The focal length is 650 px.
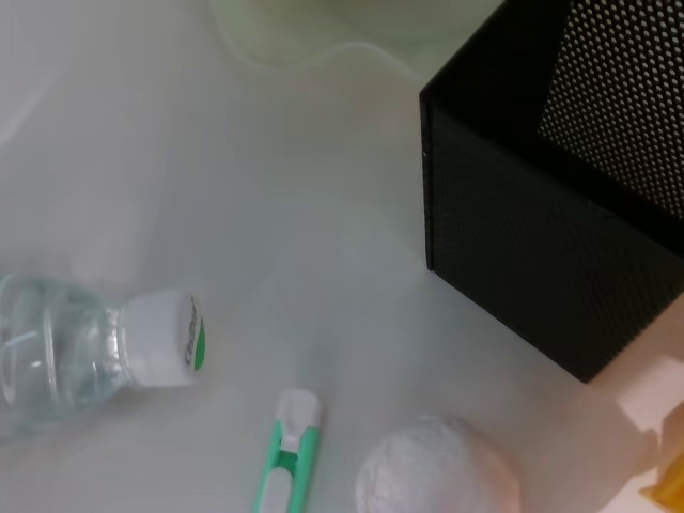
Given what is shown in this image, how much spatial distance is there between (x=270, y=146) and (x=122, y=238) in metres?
0.073

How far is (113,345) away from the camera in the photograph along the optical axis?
0.824 feet

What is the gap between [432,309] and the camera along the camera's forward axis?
0.243 m

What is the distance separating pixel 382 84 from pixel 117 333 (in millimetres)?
152

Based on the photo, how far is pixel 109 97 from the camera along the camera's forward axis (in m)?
0.299

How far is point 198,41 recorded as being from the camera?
12.05 inches

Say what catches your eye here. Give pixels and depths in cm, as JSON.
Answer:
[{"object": "bottle cap", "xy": [165, 337], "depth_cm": 24.4}, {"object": "pen holder", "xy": [535, 236], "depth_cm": 16.7}, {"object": "white paper ball", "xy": [438, 469], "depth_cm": 22.1}]

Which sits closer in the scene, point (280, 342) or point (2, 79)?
point (280, 342)

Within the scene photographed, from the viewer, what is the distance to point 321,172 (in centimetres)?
27.1

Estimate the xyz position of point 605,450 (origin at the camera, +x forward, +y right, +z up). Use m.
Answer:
(0.217, 0.085, -0.064)

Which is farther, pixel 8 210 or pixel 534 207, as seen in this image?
pixel 8 210

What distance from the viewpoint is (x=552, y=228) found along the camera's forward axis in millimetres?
158

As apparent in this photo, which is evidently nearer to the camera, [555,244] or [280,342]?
[555,244]

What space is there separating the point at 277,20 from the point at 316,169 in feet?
0.273

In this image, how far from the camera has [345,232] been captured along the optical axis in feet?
0.851

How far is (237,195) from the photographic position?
0.893 ft

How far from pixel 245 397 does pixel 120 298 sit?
6.7 centimetres

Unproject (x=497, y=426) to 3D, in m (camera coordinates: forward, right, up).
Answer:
(0.224, 0.051, -0.058)
